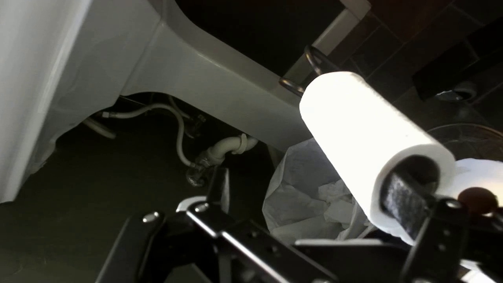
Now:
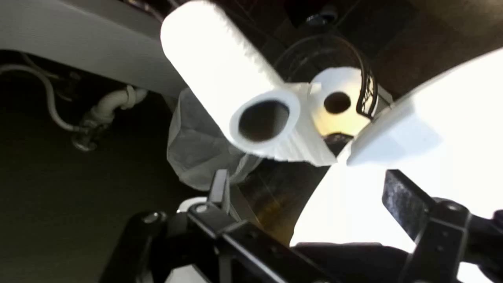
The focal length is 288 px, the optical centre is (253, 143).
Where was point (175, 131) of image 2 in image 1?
[275, 184]
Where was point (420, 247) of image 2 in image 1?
on the gripper
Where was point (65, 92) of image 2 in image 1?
[190, 130]
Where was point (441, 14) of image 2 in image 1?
out of view
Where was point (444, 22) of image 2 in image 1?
out of view
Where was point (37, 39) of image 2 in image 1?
[184, 88]
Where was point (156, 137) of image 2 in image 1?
[254, 184]
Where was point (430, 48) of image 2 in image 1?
out of view
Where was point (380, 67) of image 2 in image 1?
out of view
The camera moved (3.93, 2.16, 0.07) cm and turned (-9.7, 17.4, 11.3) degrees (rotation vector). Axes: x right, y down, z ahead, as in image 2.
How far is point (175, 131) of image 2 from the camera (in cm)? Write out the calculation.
Match in image 1: (275, 184)
Lens distortion: small
Corrected for the turn = (275, 184) rotated by (9.7, -17.4, -11.3) degrees = (190, 139)
Shift in x = 190 - 175 = 15 px
Pixels from centre = 190 - 253 = -63 px
Depth = (focal length * move right - pixels from centre * move ahead) / shift = (288 * 3.93 - (-63) * 0.07) / 15 = (1131.84 - (-4.41)) / 15 = 1136.25 / 15 = 75.8 cm
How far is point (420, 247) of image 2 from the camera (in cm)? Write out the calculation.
Match in image 1: it moves with the camera, so can't triangulate
Depth by eye: about 8.5 cm
